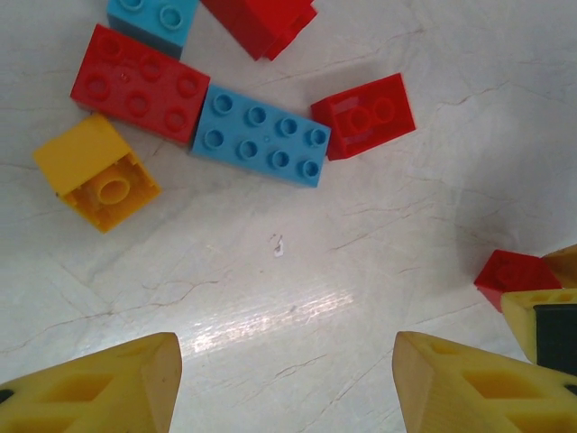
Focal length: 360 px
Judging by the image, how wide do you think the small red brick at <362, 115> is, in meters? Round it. 0.03 m.
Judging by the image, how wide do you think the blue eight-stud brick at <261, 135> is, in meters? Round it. 0.03 m.
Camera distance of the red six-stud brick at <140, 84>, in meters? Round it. 0.15 m.
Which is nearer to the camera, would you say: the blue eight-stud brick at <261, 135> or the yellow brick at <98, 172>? The yellow brick.
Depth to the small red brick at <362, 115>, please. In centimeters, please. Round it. 18 cm.
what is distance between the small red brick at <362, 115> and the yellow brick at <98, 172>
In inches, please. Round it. 5 in.
